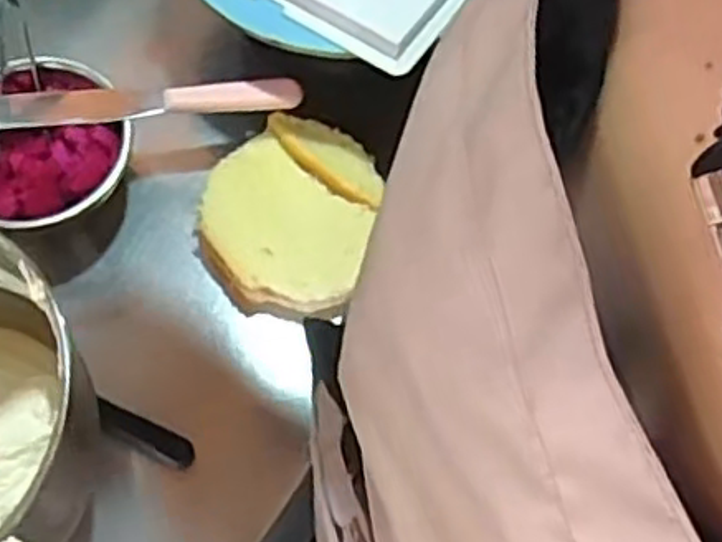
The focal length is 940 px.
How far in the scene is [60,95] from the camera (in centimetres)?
70.4

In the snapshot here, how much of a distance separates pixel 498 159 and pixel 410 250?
0.06 meters

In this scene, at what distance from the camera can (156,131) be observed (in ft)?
2.61

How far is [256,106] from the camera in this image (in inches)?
29.32

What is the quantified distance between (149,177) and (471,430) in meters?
0.55

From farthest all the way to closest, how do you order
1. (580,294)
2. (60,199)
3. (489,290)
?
(60,199)
(489,290)
(580,294)

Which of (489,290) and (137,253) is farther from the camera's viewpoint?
(137,253)

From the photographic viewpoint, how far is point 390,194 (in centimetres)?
34.1

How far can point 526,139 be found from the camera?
25.4 cm

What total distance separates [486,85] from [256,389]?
0.50 metres

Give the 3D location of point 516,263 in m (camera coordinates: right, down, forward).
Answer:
(0.041, -0.002, 0.261)

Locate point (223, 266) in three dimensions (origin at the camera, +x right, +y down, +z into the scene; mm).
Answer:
(-109, -3, 732)

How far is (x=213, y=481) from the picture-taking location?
720 mm

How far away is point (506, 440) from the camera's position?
0.28 m

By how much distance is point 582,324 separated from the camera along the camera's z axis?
240mm

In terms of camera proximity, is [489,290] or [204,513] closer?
[489,290]

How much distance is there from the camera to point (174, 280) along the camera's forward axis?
0.75 meters

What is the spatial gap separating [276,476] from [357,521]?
0.25m

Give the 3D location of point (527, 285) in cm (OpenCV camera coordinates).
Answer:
(4.3, 0.3, 25.8)

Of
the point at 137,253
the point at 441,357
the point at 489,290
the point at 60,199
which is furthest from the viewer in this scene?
the point at 137,253

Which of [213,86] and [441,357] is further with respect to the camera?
[213,86]

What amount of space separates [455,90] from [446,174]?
2.6 centimetres

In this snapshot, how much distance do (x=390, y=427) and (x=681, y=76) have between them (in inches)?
6.64
